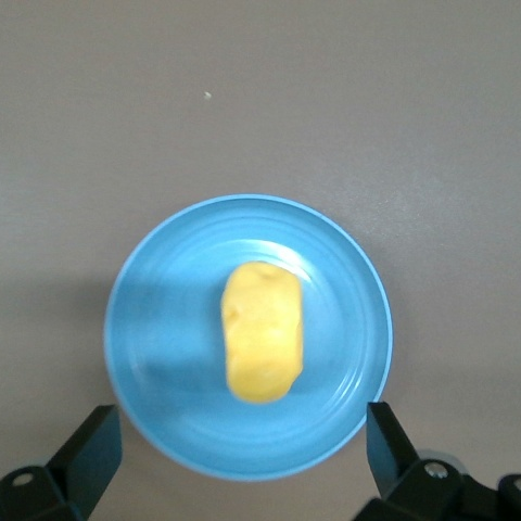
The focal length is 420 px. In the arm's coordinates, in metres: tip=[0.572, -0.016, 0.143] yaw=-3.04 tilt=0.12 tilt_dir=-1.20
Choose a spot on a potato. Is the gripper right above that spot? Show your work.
Potato: at (264, 345)
Where the gripper would land: (256, 362)
Error right in the picture: about 0.005 m
Error up in the picture: about 0.010 m
Picture right, in the arm's axes = (cos(yaw), sin(yaw)) = (cos(-3.04), sin(-3.04)) = (-0.995, -0.101)
Picture up, in the arm's axes = (-sin(yaw), cos(yaw)) = (0.101, -0.995)
Move = error right * picture right + error up * picture up = 0.005 * (-0.995, -0.101) + 0.010 * (0.101, -0.995) = (-0.004, -0.010) m
Target = tip + move = (0.572, -0.016) + (-0.004, -0.010) = (0.568, -0.026) m
Length of the move = sqrt((-0.004)^2 + (-0.010)^2) = 0.011 m
Lined up (within 0.02 m)? 0.011 < 0.02, so yes
